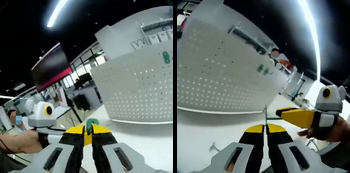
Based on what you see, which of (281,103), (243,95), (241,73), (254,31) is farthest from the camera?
(254,31)

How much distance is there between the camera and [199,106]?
25.9 cm

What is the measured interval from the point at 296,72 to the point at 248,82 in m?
5.555

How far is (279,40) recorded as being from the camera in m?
3.014

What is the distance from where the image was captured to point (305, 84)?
193.01 inches

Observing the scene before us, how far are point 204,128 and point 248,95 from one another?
1.005ft

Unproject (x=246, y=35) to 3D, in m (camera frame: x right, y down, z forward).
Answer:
(-0.493, -1.539, 1.887)

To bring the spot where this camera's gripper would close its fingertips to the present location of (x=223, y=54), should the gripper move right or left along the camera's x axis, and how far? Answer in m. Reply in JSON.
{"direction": "left", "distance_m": 0.150}

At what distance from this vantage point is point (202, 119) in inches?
9.72

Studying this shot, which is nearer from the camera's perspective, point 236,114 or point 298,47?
point 236,114

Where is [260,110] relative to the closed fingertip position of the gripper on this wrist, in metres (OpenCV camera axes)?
(-0.024, 0.146, 0.493)

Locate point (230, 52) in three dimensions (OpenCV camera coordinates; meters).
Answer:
(-0.128, -0.131, 0.258)

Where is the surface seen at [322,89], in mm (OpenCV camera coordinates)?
(150, 6, 154)

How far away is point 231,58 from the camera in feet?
0.896

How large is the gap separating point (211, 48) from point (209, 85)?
5.87 inches

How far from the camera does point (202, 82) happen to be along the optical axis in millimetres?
235

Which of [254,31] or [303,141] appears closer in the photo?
[303,141]

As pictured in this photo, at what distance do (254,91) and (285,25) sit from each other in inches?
108.41

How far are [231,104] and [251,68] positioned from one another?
8.71 inches

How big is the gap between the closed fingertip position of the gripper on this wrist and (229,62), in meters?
0.253

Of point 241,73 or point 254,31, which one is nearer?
point 241,73

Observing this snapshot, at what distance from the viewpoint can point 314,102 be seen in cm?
427.9

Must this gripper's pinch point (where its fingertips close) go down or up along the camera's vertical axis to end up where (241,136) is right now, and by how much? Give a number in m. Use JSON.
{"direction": "down", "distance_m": 0.187}

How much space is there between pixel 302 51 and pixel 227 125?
377.8 cm

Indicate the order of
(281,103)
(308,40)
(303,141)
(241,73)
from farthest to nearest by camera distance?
(308,40), (281,103), (303,141), (241,73)

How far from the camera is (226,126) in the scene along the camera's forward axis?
1.017 ft

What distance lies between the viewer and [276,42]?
3.265 meters
